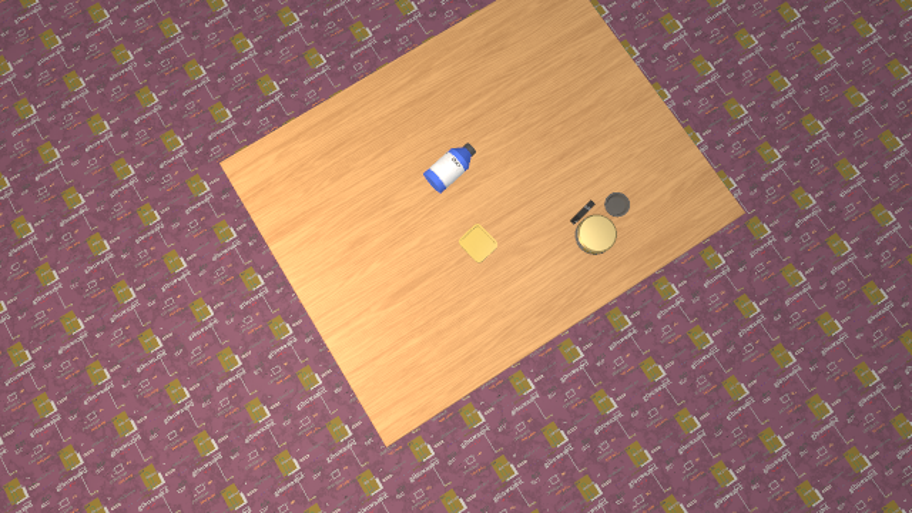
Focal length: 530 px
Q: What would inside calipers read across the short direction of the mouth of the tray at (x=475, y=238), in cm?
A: 5.4
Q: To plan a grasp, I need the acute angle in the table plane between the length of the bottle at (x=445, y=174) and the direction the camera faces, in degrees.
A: 48
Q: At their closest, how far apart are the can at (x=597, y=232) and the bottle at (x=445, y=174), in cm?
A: 27.2
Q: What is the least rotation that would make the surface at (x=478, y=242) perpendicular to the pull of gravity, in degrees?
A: 0
